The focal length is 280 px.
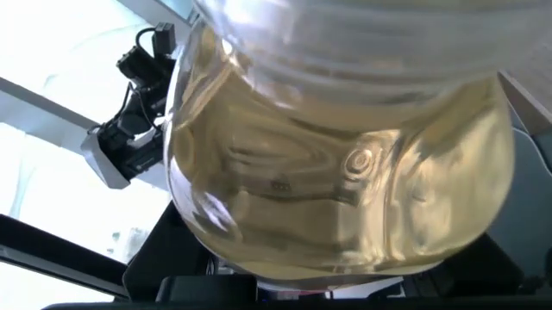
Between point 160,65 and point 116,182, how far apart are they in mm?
307

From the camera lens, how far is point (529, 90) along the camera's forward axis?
353mm

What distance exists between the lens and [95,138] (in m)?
0.63

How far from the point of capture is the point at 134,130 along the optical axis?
60.7 cm

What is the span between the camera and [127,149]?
25.80 inches

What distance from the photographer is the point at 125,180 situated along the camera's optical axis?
659 mm

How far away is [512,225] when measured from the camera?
2.896 feet

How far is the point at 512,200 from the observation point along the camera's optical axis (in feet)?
3.00

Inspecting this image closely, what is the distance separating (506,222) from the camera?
0.90 m

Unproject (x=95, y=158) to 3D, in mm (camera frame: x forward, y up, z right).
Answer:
(617, -15, -394)

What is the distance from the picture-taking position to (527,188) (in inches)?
35.73

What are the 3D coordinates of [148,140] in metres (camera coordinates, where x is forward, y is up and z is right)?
(0.643, 0.024, -0.287)

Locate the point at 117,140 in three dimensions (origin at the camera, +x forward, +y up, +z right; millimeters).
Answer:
(635, 23, -354)
